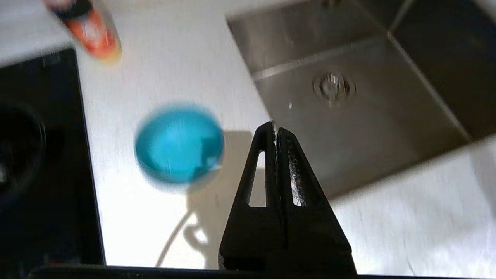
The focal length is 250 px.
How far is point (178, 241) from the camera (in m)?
0.345
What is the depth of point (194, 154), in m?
0.386
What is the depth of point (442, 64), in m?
0.623
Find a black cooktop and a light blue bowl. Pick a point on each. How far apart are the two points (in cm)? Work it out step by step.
Black cooktop: pixel (49, 211), depth ≈ 36.0 cm
Light blue bowl: pixel (179, 140), depth ≈ 39.2 cm
Offset across the image ≈ 20.9 cm
Depth offset = 39.2 - 36.0 = 3.2 cm
Straight-line distance = √(offset across the image² + depth offset²) = √(20.9² + 3.2²) = 21.1 cm
